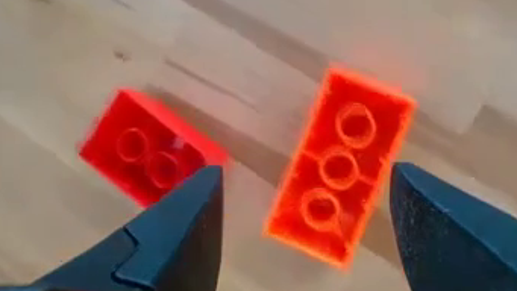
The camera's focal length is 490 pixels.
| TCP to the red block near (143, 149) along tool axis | 7cm. |
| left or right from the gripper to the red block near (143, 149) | Left. |
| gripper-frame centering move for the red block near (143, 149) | Left by 6cm, down by 3cm. |
